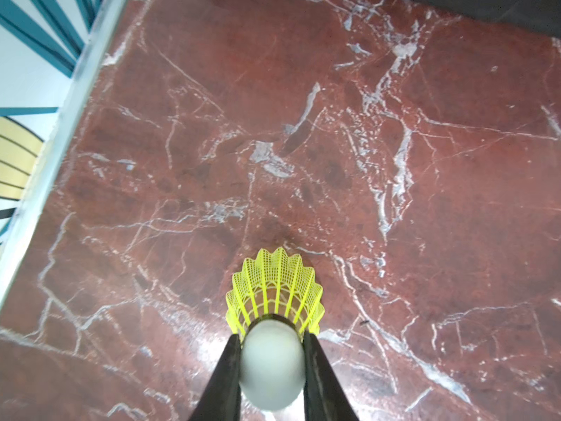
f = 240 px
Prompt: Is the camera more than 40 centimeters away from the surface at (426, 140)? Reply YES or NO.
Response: NO.

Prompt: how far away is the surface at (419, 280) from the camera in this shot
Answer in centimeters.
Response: 15.2 centimeters.

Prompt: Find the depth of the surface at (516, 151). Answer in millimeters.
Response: 151 millimeters.

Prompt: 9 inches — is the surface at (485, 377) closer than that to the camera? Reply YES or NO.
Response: YES.

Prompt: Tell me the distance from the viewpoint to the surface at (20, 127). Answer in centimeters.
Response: 19.7 centimeters.

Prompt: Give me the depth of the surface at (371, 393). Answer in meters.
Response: 0.152 meters.

